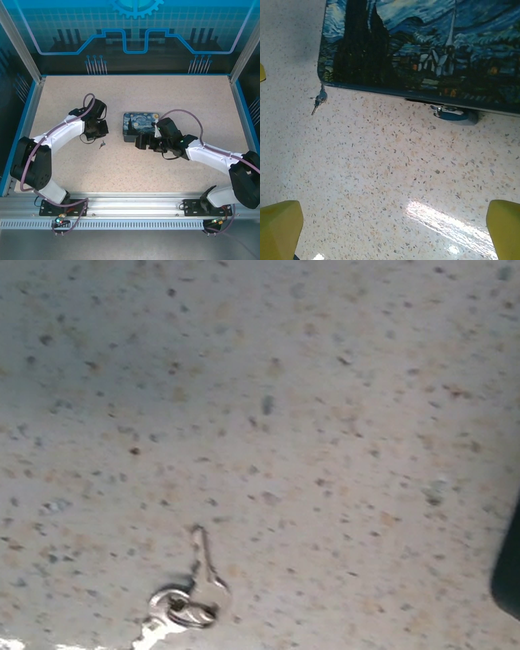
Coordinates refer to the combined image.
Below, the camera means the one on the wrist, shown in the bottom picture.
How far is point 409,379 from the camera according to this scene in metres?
0.17

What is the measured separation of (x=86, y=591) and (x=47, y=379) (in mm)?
63

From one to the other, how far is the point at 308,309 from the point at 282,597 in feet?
0.29

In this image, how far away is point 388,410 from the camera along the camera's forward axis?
16.6 cm

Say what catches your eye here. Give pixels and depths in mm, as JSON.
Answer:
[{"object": "key", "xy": [187, 600], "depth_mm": 161}]

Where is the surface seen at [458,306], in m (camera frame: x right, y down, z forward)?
(0.062, -0.046, 0.165)

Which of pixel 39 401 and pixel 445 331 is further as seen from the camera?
pixel 445 331

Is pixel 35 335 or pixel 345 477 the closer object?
pixel 35 335

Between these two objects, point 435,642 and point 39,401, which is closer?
point 39,401

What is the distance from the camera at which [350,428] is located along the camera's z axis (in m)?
0.16

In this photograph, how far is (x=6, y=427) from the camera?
14.4 cm

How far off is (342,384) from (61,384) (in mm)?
82

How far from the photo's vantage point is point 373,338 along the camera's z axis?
6.35 inches

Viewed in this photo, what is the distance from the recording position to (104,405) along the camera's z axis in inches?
5.83

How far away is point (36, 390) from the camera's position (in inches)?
5.68

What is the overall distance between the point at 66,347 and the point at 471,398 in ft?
0.41

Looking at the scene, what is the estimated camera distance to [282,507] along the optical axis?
0.16 metres

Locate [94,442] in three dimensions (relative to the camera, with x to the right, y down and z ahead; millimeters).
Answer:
(-47, -3, 149)
